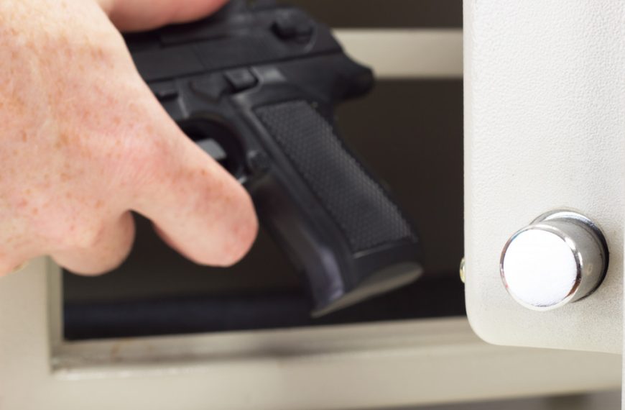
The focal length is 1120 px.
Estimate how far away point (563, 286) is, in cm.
30.7
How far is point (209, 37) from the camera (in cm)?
52.0
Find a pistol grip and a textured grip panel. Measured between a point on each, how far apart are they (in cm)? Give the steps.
Pistol grip: at (332, 210), depth ≈ 51.4 cm
Textured grip panel: at (335, 175), depth ≈ 52.1 cm
Offset across the image ≈ 1.6 cm
Depth offset = 52.1 − 51.4 = 0.7 cm
Straight-line distance = √(offset across the image² + depth offset²) = √(1.6² + 0.7²) = 1.7 cm
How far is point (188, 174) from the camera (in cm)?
43.4
